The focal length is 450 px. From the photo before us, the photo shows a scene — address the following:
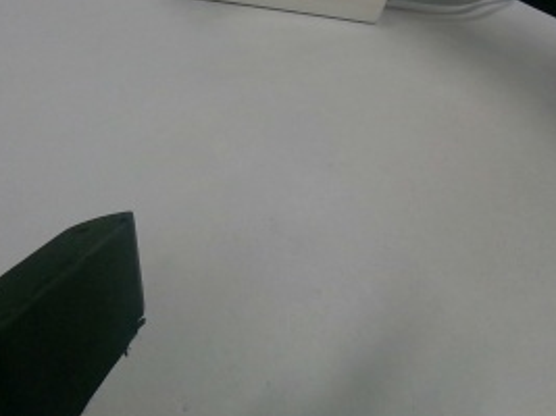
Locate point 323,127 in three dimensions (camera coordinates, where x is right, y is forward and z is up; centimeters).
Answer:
(2.6, 25.5, 4.6)

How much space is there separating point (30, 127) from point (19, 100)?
0.068 feet

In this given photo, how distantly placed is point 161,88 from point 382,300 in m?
0.16

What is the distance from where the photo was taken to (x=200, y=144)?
0.23 metres

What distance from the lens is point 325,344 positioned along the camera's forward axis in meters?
0.17

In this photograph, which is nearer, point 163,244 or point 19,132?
point 163,244

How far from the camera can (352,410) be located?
0.494 feet

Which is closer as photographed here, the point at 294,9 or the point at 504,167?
the point at 504,167

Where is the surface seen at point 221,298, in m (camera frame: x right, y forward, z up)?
(-0.020, 0.170, -0.033)

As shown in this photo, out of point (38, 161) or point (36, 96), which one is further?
point (36, 96)

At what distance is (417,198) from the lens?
0.754ft

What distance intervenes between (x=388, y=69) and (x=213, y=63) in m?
0.13

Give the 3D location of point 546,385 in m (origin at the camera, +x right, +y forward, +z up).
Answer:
(0.106, 0.170, -0.070)

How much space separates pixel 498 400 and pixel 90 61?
25.5cm

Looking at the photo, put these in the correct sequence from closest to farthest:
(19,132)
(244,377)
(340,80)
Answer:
(244,377) → (19,132) → (340,80)

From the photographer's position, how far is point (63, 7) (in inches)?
11.25

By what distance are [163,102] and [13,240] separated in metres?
0.10

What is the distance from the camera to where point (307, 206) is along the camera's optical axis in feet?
0.69

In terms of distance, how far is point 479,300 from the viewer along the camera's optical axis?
19.2cm

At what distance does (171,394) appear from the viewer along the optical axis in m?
0.14

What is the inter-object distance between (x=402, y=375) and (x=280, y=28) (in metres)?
0.26

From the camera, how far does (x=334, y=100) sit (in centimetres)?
27.6

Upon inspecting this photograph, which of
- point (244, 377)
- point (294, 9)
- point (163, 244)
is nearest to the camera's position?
point (244, 377)
